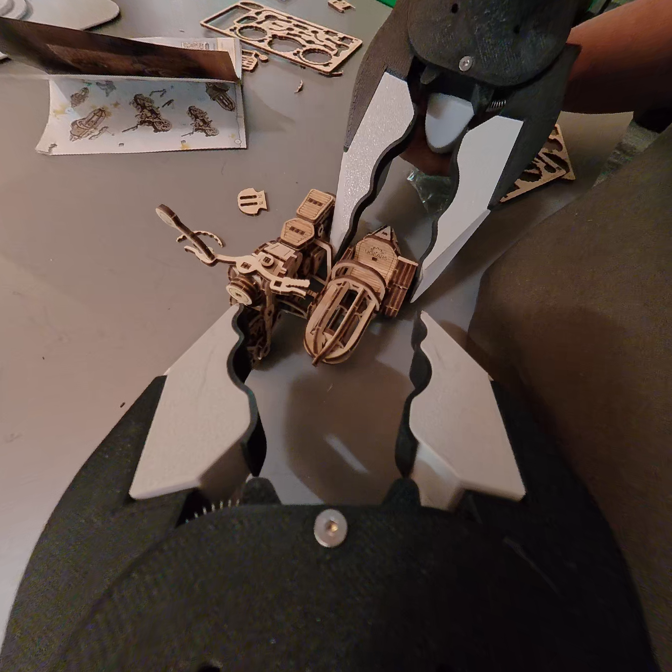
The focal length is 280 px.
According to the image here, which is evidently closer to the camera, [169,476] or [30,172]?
[169,476]

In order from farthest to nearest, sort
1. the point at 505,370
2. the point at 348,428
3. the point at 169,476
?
1. the point at 348,428
2. the point at 505,370
3. the point at 169,476

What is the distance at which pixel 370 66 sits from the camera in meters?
0.147

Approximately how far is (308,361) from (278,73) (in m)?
0.325

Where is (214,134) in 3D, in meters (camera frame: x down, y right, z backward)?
(-0.182, -0.109, -0.254)

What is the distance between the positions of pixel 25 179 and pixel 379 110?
0.272 meters

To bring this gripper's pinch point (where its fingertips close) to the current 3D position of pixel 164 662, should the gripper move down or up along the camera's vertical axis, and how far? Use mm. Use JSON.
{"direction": "down", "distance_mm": 57}

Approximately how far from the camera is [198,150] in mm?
247

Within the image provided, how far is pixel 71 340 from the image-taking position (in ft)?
0.567

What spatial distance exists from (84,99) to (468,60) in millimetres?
323

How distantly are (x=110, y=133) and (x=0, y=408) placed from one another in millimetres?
234

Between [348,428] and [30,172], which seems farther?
[30,172]

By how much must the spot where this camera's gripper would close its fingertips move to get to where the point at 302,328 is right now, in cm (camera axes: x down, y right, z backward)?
(0.9, -2.2, -3.6)

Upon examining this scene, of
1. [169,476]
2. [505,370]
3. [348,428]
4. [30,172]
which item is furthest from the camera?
[30,172]

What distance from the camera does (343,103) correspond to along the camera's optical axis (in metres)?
0.291

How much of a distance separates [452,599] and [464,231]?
157mm

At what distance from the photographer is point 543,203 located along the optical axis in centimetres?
25.5

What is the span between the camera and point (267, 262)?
144 mm

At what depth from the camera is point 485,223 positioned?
0.788 ft

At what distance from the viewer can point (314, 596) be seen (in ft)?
0.140

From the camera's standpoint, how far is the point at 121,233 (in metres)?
0.207

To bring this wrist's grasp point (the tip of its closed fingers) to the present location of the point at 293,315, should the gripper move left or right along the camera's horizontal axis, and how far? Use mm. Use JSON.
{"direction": "left", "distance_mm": 29}

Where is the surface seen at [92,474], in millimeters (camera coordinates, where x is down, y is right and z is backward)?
(30, -53, -62)

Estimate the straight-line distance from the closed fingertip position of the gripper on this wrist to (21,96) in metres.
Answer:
0.364

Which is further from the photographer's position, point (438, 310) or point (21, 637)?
point (438, 310)

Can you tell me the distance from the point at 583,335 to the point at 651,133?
38.8 centimetres

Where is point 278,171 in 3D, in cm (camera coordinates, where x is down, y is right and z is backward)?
(-14.3, -5.0, -24.5)
